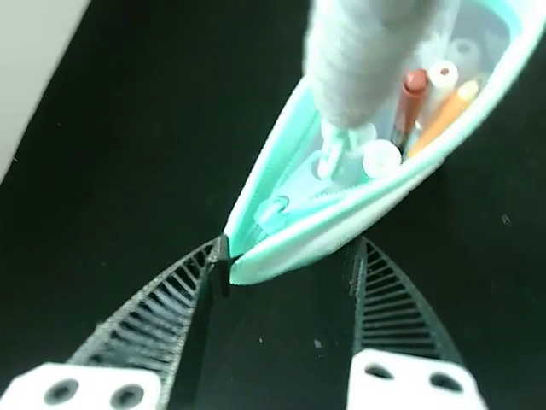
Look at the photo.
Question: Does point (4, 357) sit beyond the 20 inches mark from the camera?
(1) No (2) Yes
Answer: 1

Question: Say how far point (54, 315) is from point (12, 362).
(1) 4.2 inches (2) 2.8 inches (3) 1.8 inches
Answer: 3

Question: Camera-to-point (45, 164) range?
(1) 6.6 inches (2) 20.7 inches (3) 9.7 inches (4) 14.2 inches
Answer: 4

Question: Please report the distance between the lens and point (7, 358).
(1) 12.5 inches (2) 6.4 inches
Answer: 1

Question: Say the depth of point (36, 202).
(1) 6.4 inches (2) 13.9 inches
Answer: 2

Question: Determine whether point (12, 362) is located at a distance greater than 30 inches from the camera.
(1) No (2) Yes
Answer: 1

